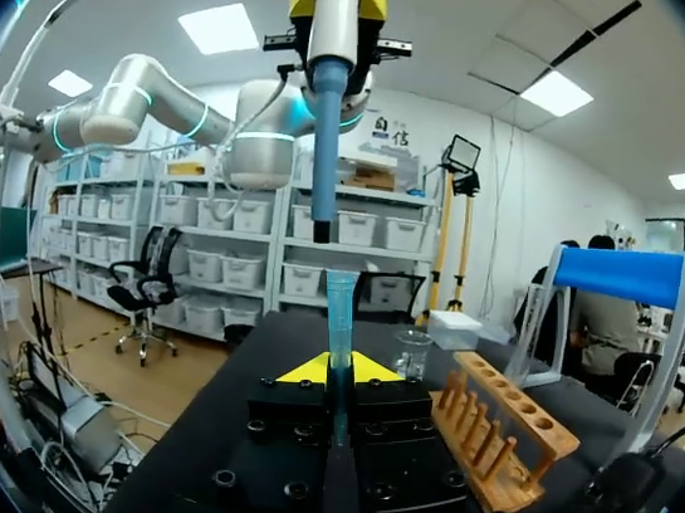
### Which sits closer to the camera, the point at (509, 228) or the point at (371, 220), in this frame?
1) the point at (509, 228) 2) the point at (371, 220)
2

### Need depth of the point at (292, 268) from the camera.
1) 0.65 meters 2) 1.89 meters 3) 3.20 meters 4) 1.11 meters
2

### How much distance separates the camera from the point at (219, 312)?
1) 1.25 meters 2) 1.94 meters
2

